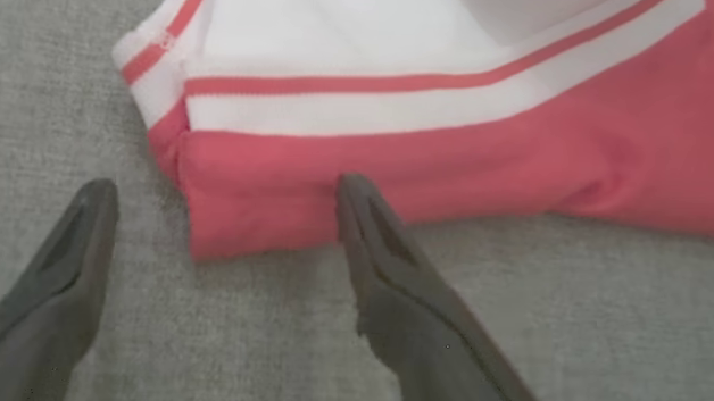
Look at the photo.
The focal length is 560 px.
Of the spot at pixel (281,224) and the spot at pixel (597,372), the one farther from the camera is the spot at pixel (597,372).
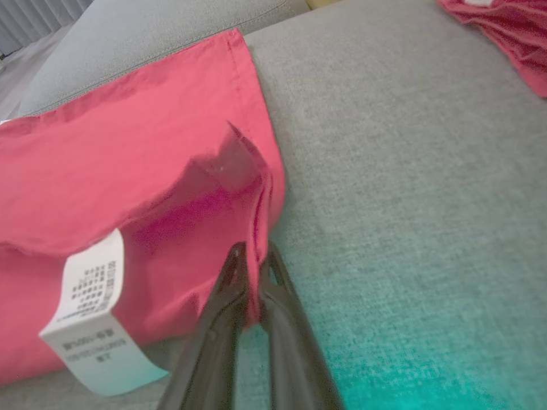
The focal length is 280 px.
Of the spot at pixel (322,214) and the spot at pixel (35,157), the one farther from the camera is the spot at pixel (35,157).
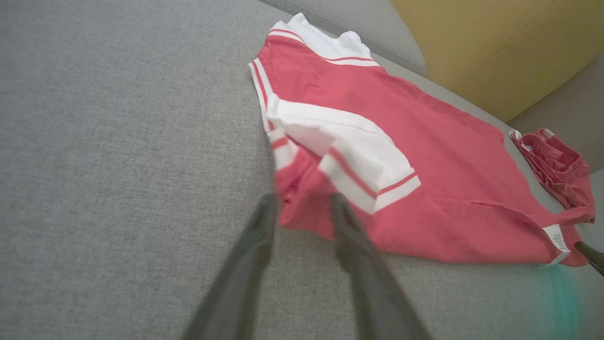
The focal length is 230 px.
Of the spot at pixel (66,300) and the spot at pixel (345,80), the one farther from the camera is the spot at pixel (345,80).
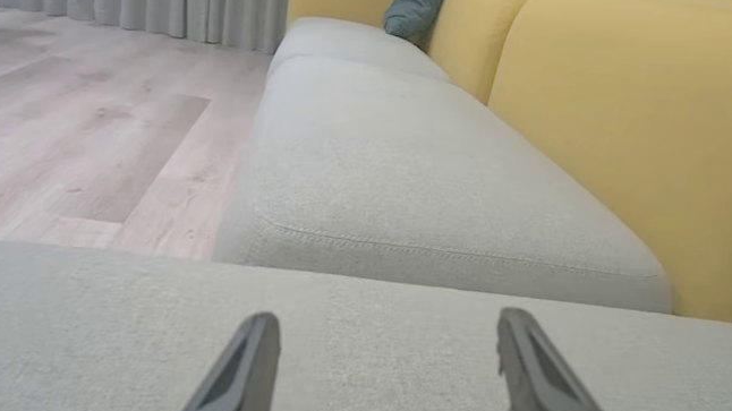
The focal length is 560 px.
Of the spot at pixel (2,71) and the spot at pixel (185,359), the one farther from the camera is the spot at pixel (2,71).
